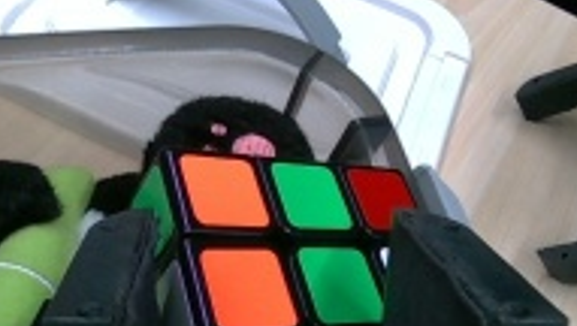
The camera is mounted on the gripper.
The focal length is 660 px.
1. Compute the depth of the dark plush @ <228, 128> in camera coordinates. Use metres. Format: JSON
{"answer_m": 0.162}
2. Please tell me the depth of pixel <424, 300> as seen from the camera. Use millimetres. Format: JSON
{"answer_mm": 87}
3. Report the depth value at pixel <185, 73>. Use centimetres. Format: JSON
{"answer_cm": 17.2}
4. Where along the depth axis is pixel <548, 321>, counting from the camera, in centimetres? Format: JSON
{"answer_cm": 7.2}
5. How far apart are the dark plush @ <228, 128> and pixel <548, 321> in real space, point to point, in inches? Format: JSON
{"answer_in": 4.0}
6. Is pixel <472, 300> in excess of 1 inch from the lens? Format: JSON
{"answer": true}
